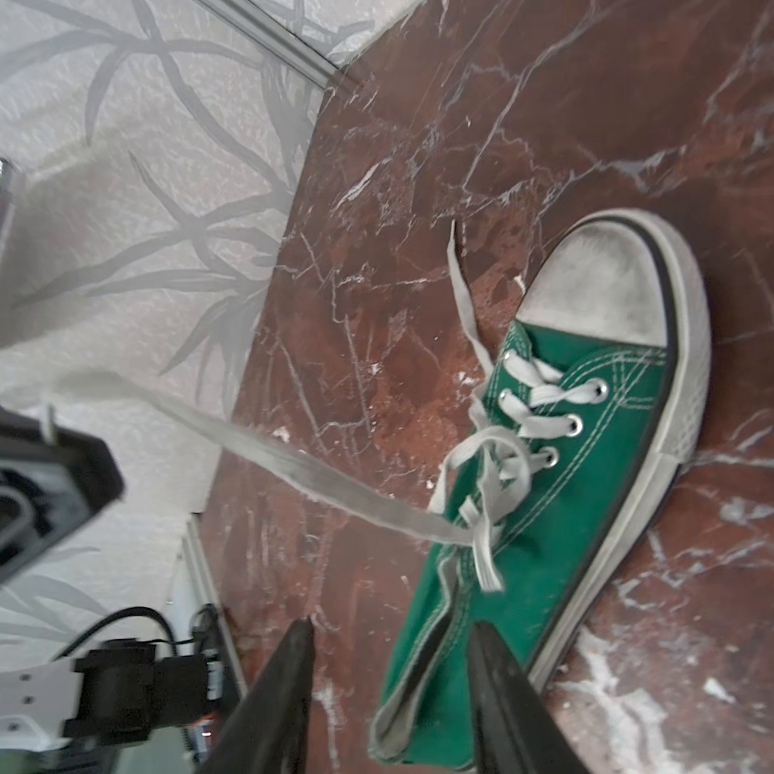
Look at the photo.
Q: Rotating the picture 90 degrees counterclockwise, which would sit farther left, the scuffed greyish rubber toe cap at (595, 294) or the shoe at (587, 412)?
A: the scuffed greyish rubber toe cap
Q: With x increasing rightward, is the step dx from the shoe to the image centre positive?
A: no
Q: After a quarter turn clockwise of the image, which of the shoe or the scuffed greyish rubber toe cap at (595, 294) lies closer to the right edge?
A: the scuffed greyish rubber toe cap
